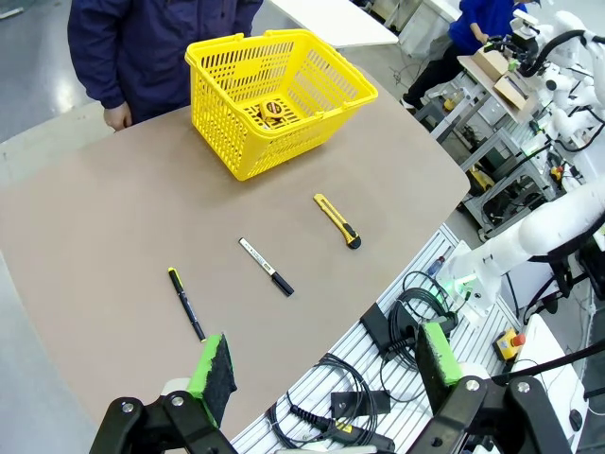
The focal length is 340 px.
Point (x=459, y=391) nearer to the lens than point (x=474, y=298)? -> Yes
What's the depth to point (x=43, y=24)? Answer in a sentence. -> I'd say 178.8 cm.
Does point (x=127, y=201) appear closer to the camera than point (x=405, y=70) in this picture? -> Yes
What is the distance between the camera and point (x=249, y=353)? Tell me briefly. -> 53.3 cm from the camera.
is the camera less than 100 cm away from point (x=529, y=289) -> No
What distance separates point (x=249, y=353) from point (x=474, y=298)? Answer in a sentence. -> My estimate is 72.5 cm.
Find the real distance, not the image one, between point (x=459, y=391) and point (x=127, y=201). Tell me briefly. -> 61.2 cm or so.
